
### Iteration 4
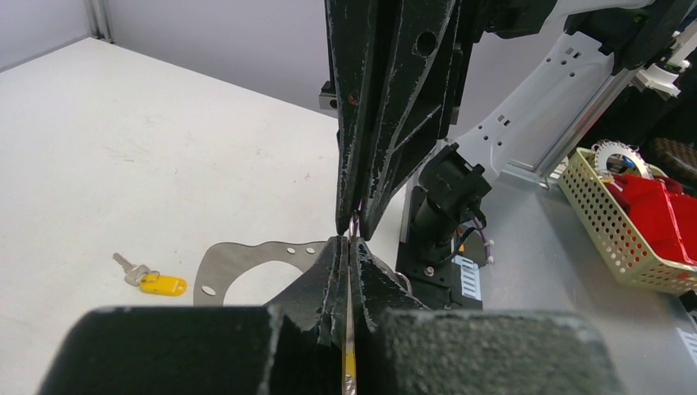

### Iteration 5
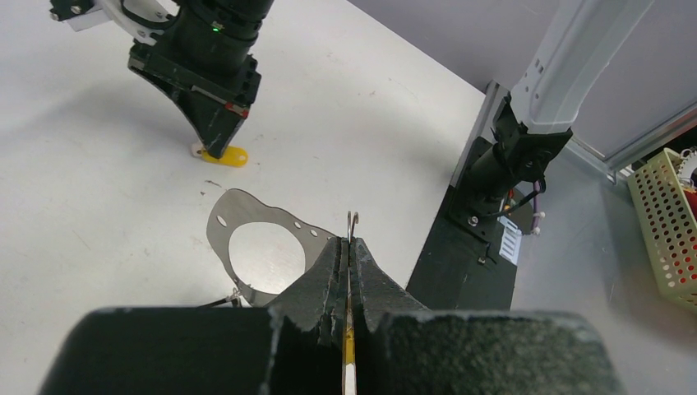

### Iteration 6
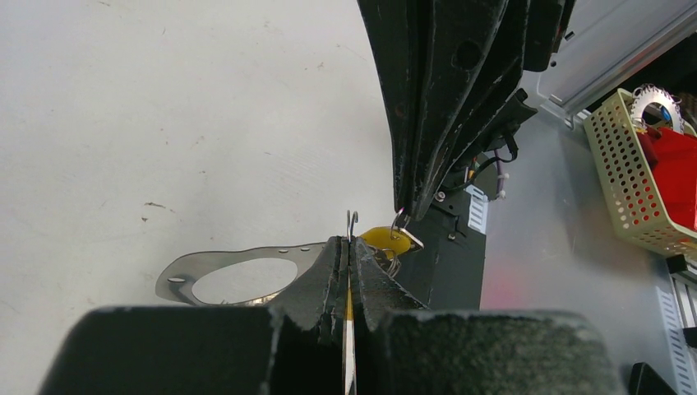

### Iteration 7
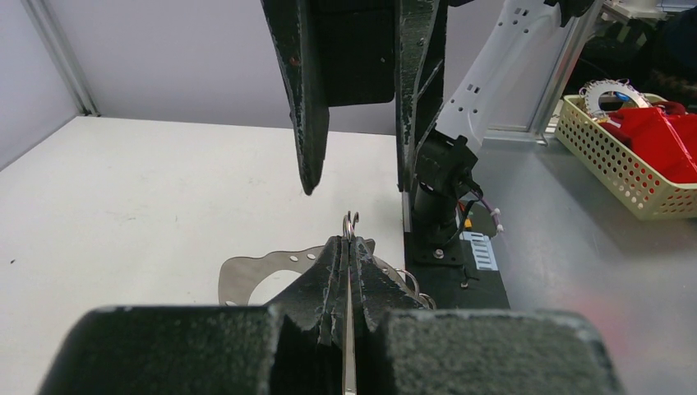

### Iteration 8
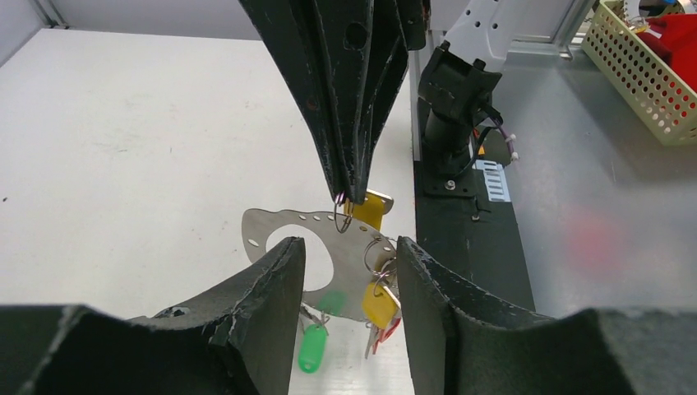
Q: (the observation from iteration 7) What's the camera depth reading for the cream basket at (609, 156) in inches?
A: around 24.7 inches
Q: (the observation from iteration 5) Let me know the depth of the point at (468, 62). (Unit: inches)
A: around 28.2 inches
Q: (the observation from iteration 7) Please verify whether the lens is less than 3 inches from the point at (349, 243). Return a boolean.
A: false
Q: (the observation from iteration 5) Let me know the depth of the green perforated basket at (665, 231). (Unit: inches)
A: around 23.5 inches
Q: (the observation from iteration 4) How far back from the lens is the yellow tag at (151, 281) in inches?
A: around 15.5 inches
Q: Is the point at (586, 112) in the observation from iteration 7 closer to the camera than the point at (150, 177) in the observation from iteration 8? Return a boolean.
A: false
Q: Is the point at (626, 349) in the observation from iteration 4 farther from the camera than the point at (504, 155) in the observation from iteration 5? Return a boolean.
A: true
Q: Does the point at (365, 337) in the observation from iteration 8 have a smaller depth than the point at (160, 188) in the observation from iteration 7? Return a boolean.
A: true
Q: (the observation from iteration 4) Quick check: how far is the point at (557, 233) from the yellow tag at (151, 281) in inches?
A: around 26.3 inches
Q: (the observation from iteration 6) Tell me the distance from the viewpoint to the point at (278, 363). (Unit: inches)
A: around 1.4 inches
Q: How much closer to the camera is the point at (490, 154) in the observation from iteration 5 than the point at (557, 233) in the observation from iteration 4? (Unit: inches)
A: 7.5 inches
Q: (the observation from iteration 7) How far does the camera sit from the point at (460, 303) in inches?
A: around 17.6 inches
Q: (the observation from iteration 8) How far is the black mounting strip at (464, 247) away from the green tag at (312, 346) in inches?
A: around 8.4 inches
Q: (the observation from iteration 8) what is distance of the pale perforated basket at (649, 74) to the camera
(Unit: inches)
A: around 21.7 inches
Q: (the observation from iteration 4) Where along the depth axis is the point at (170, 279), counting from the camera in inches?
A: around 15.8 inches
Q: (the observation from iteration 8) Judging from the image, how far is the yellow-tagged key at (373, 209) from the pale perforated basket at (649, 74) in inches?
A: around 24.1 inches
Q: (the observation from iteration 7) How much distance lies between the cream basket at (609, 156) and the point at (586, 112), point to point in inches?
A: around 4.4 inches
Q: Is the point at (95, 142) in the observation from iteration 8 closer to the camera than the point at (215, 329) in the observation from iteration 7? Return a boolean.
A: false
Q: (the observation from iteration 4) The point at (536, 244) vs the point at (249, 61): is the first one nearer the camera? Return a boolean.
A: true
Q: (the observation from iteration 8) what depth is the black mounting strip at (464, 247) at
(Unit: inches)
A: around 17.0 inches
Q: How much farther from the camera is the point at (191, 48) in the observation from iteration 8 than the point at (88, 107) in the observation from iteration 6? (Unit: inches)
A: 11.6 inches
